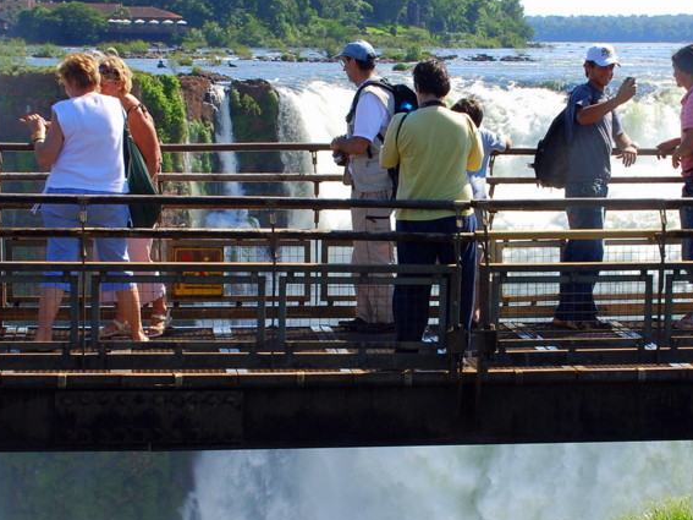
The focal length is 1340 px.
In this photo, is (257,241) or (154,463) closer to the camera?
(257,241)

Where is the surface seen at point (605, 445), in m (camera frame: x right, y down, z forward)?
(4.42, 3.17, 22.73)

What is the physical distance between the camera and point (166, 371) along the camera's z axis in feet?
23.6

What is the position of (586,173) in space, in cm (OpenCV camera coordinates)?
(149, -54, 833)

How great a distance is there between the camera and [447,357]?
7.18m

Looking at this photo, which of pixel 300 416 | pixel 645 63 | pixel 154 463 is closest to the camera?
pixel 300 416

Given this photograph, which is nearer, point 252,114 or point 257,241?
point 257,241

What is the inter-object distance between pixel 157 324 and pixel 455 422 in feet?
6.61

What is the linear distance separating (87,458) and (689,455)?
11.3 metres

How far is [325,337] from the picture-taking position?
7.91 m

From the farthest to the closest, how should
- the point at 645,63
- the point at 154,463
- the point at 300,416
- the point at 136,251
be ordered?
1. the point at 645,63
2. the point at 154,463
3. the point at 136,251
4. the point at 300,416

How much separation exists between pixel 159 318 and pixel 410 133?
1991mm

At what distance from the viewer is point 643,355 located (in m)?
7.35

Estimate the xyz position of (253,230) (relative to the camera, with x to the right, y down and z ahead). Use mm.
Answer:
(-507, -160, 7393)

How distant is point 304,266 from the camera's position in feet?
23.2

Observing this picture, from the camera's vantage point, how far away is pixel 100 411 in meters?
7.02

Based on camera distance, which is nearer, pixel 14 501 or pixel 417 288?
pixel 417 288

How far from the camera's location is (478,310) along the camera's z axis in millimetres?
7331

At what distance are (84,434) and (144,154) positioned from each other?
200 centimetres

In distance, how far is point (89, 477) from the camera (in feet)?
84.7

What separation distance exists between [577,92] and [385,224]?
1.46 m

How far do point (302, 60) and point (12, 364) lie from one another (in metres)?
68.2

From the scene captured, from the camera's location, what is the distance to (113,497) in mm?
25738
